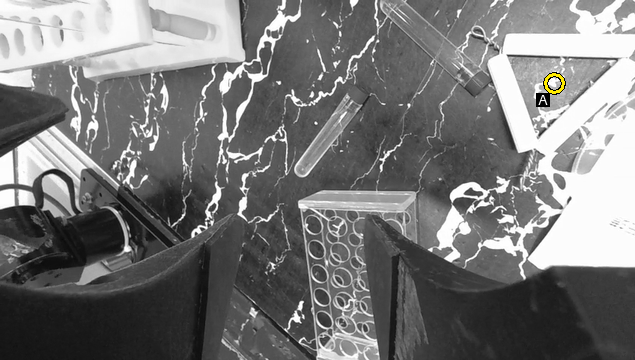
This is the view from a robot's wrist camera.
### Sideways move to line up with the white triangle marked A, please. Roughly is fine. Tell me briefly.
137 mm right, more or less.

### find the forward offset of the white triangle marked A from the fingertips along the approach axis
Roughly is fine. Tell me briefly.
Roughly 69 mm ahead of the tips.

